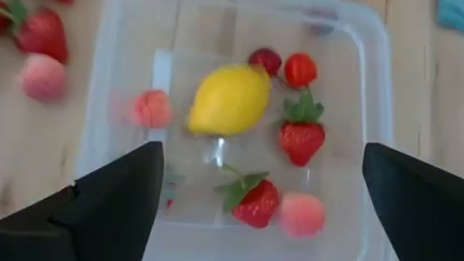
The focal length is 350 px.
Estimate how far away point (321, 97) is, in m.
0.273
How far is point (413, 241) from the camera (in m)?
0.083
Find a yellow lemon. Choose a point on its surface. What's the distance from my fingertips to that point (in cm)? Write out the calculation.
Where the fingertips would meet: at (266, 157), depth ≈ 11.0 cm
Yellow lemon: at (229, 101), depth ≈ 21.7 cm
Ahead = object depth − fingertip depth = 21.7 − 11.0 = 10.7 cm
Right of the fingertips ≈ -1.3 cm
Down from the fingertips ≈ -1.6 cm
Straight-line distance = √(ahead² + right² + down²) = √(10.7² + (-1.3)² + (-1.6)²) = 10.9 cm
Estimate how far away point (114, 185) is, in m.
0.074
